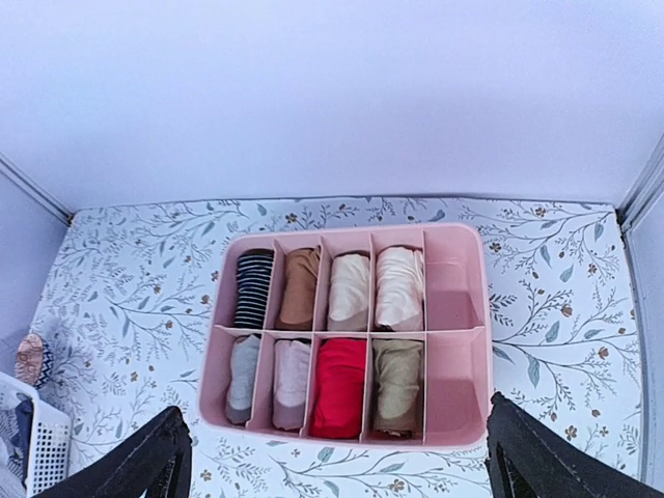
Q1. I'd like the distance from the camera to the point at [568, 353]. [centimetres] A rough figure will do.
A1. 35 cm

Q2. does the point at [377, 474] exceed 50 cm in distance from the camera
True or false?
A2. false

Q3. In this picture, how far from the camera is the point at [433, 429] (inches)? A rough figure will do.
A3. 14 in

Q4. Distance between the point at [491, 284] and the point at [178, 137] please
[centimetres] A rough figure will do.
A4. 47 cm

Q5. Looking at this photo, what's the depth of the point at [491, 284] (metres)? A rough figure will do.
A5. 0.41 m

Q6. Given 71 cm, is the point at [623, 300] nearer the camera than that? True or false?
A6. true

